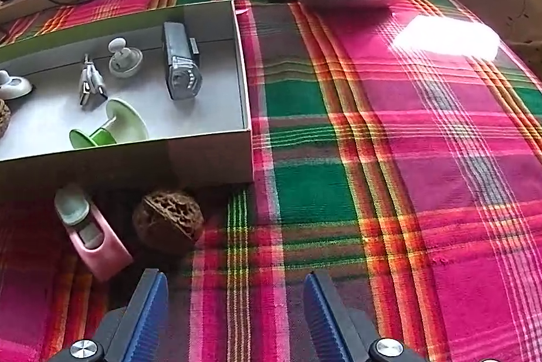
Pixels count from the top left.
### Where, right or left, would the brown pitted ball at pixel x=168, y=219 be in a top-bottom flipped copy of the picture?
left

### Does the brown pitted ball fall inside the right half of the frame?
no

